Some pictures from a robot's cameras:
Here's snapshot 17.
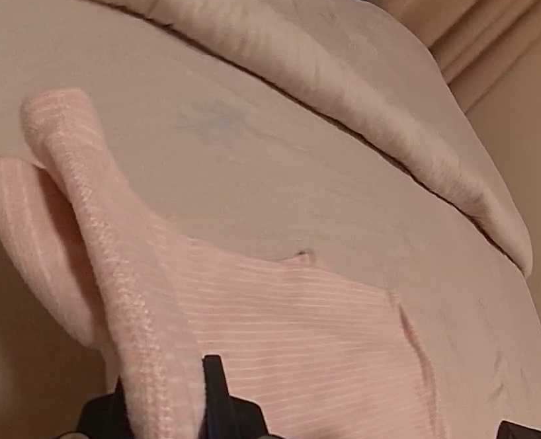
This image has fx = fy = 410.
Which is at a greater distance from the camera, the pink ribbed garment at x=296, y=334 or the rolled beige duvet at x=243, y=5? The rolled beige duvet, I'd say.
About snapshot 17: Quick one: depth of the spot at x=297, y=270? Close to 12.0 inches.
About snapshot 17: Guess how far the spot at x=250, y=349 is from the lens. 9.3 inches from the camera.
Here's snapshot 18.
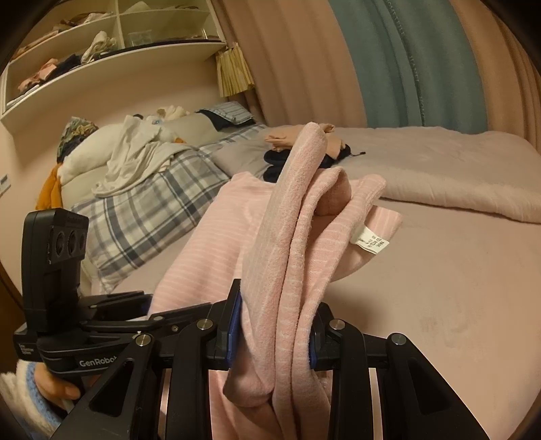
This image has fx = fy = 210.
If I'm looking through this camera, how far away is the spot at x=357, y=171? Approximately 22.1 inches.
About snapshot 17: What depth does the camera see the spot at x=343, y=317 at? Around 12.3 inches.
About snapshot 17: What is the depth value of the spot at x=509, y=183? It's roughly 56.0 inches from the lens.
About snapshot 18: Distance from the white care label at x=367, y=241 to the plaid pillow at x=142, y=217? Close to 28.0 inches.
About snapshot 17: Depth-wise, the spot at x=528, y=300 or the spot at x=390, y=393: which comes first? I'd say the spot at x=390, y=393.
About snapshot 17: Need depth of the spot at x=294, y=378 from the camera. About 9.6 inches from the camera.
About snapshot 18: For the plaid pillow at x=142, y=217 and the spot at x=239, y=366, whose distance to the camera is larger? Probably the plaid pillow at x=142, y=217.
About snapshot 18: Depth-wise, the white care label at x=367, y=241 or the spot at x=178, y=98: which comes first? Looks like the white care label at x=367, y=241.
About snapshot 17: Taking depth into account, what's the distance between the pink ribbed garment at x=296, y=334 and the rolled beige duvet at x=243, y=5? Approximately 14.4 inches.
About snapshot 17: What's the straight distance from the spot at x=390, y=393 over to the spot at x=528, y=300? Somewhere around 33.6 inches.
